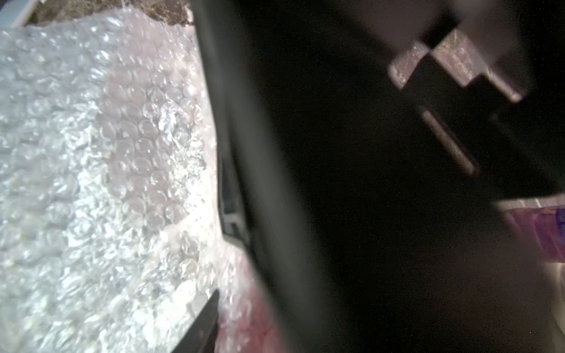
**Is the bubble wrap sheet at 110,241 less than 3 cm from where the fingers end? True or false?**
false

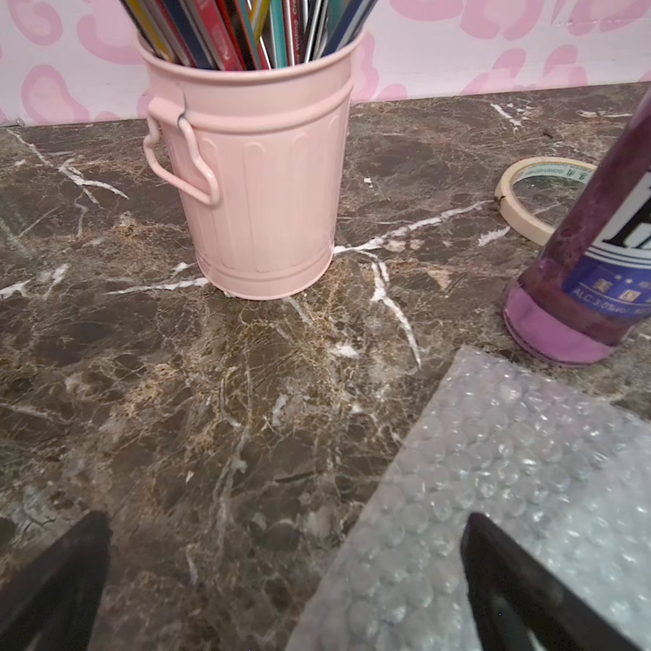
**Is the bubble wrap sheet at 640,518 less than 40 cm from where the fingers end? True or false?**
true

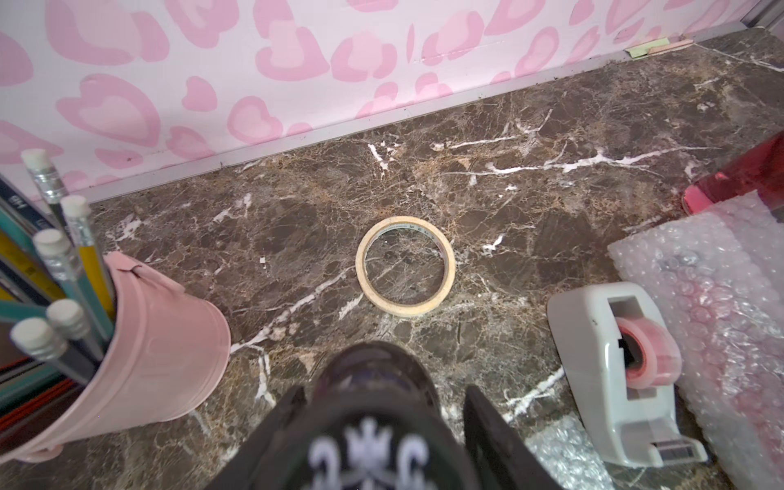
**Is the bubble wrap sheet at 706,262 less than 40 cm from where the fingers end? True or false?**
true

